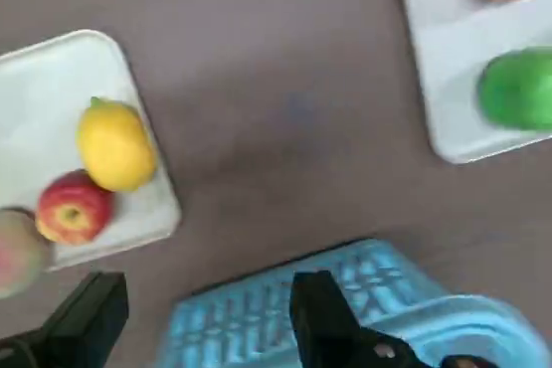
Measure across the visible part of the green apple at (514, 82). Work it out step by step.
Actual size: about 6.9 cm
Edge pixels: (514, 52), (514, 127)
Size in the image = 127 - 52 = 75 px
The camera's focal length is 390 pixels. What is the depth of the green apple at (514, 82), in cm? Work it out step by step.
Depth = focal length * actual size / size in the image = 390 * 6.9 / 75 = 35.9 cm
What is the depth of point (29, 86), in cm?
37.0
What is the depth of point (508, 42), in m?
0.372
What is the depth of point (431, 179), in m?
0.406
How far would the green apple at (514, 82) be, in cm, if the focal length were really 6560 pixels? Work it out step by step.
Depth = focal length * actual size / size in the image = 6560 * 6.9 / 75 = 603.5 cm
